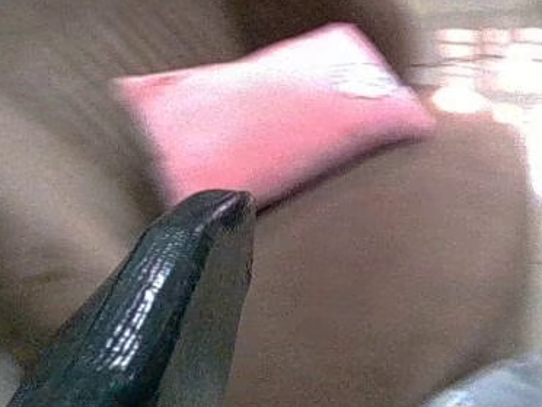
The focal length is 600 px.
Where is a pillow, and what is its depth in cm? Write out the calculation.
Location: (258, 123)
Edge pixels: (153, 151), (406, 87)
Span in pixels = √((406 - 153)² + (151 - 87)²) = 261 px
True span ≈ 36.6 cm
Distance = focal length × true span / span in pixels = 600 × 36.6 / 261 = 84.1 cm
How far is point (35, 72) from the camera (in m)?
0.792
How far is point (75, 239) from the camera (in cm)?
58.4
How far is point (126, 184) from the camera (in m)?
0.815
